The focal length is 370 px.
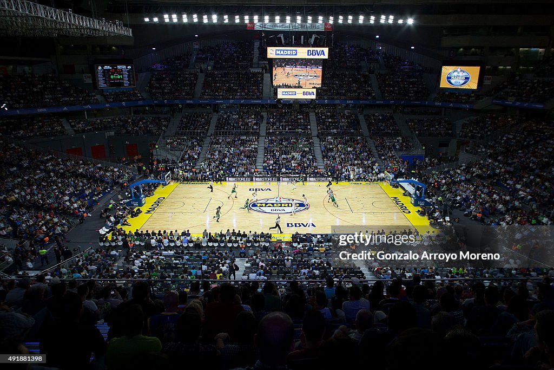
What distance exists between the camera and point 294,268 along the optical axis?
57.9 feet

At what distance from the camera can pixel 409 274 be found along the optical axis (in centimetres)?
1612

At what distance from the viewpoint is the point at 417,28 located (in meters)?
53.7

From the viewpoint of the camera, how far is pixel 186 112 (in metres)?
53.9

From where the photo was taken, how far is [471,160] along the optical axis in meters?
38.6

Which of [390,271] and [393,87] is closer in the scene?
[390,271]

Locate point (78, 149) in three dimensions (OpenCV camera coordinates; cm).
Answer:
(-2355, -424, 4438)

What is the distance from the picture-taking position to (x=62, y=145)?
42531mm

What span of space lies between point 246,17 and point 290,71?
12.0 m

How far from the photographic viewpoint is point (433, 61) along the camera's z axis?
55594 millimetres

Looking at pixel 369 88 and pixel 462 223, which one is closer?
pixel 462 223

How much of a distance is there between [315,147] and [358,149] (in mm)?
5385

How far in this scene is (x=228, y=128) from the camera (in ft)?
165

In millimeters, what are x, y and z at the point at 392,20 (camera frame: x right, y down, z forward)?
(13826, -19622, 44719)

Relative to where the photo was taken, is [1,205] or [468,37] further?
[468,37]

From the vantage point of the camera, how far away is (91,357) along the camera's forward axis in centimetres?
545

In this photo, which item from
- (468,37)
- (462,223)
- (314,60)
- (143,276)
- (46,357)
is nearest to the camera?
(46,357)

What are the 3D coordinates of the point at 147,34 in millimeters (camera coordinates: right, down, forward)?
(-18740, -21752, 54031)

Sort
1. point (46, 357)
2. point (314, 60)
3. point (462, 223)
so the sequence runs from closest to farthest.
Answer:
point (46, 357), point (462, 223), point (314, 60)

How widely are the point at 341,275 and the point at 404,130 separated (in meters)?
39.2

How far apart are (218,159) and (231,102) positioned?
10.9 m

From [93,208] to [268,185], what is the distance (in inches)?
681

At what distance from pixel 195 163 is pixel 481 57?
3950cm
